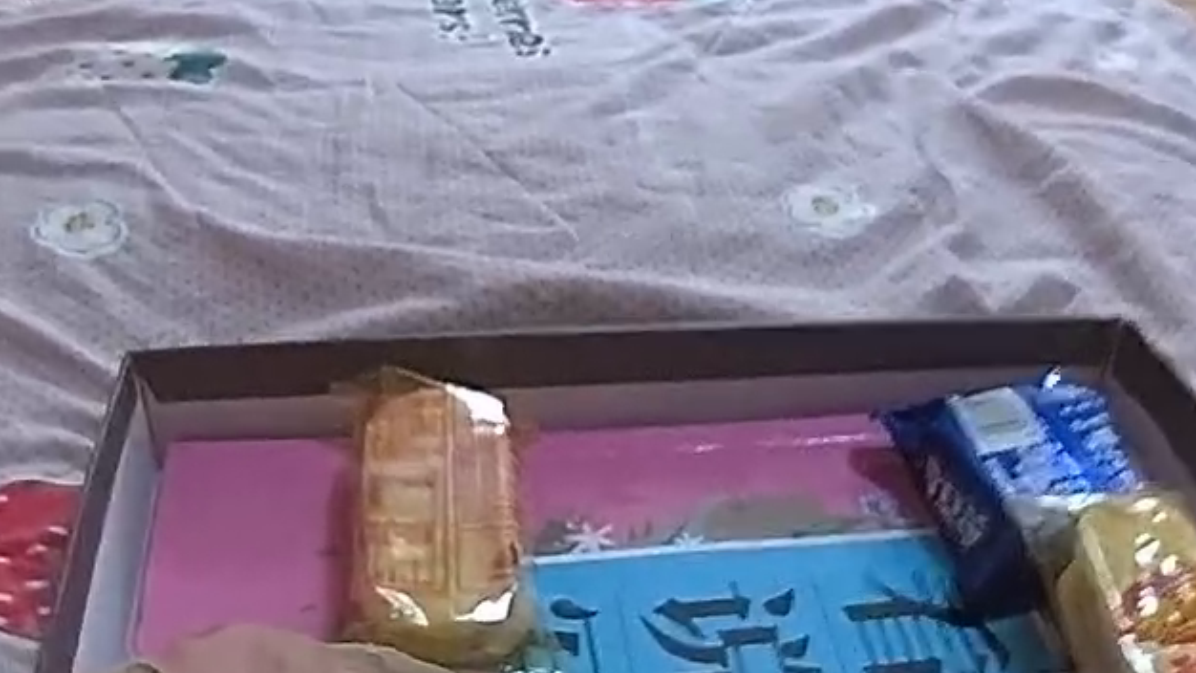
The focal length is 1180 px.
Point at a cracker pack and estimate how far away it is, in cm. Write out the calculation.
Location: (436, 528)
Endpoints: (352, 518), (520, 525)
Apparent size = sqrt((520 - 352)**2 + (525 - 518)**2) = 168 px
Physical size ~ 3.9 cm
Depth = focal length * physical size / apparent size = 1180 * 3.9 / 168 = 27.4 cm
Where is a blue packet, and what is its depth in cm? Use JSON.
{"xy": [1019, 465], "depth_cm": 28.8}
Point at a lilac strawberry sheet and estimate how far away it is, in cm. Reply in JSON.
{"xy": [518, 98], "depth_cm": 49.0}
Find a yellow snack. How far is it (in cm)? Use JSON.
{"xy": [1162, 639], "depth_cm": 23.2}
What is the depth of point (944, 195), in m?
0.428
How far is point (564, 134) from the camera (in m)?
0.460
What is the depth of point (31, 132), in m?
0.463
